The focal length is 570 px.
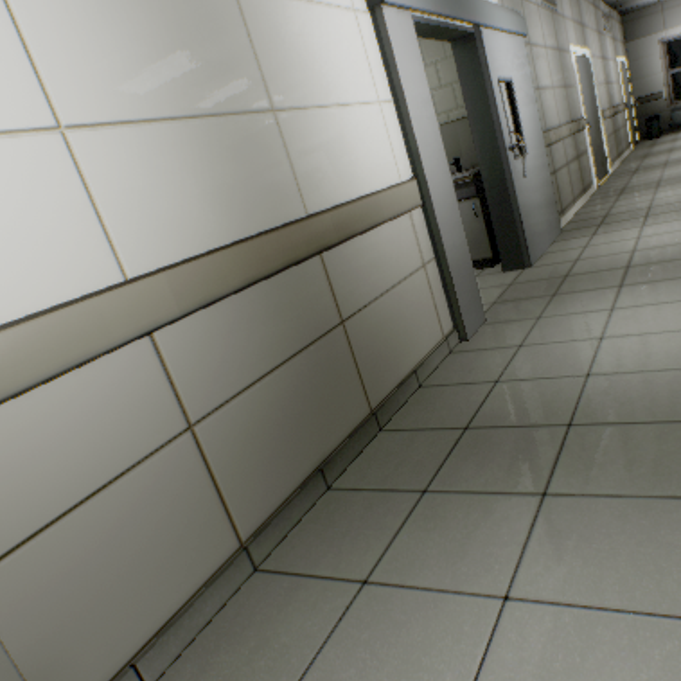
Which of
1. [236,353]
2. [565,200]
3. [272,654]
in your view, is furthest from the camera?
[565,200]

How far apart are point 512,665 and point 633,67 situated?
683 inches

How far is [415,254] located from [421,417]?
1094mm

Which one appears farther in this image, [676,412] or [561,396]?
[561,396]

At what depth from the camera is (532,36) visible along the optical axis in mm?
6408

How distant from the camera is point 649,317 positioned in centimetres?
323

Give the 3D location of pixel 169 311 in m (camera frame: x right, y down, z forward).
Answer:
(-0.54, -0.10, 2.00)

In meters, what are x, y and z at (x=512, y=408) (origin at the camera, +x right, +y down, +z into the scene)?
(0.86, 0.33, 2.73)

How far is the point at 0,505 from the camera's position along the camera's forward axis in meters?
1.61

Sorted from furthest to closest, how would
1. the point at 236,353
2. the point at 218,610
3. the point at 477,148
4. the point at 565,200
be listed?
the point at 565,200 → the point at 477,148 → the point at 236,353 → the point at 218,610

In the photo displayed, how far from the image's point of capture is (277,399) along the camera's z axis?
96.1 inches

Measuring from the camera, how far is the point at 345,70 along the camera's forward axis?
309 centimetres

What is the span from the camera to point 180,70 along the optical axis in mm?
2203

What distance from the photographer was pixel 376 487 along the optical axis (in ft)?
8.15

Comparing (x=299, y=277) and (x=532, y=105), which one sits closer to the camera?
(x=299, y=277)

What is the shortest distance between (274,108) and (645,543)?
225 cm

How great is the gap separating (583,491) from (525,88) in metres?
4.93

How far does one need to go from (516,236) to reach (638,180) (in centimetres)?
464

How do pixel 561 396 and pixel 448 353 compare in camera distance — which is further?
pixel 448 353

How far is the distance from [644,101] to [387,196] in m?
15.3

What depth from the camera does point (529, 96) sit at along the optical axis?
572cm

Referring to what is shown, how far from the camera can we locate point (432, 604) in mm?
1738

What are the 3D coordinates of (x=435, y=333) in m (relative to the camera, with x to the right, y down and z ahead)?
(0.63, -0.05, 3.65)
